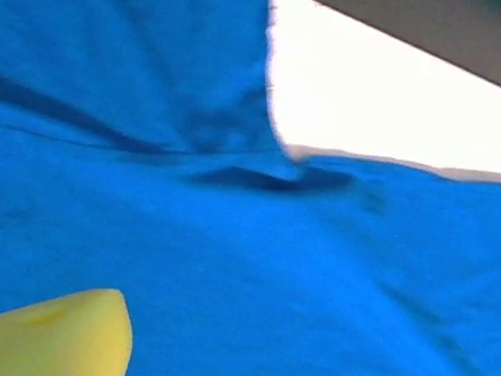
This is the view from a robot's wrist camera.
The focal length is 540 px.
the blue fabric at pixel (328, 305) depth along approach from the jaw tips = 16.4 cm.
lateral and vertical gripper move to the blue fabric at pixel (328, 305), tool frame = Left by 0.7 cm and down by 16.6 cm.
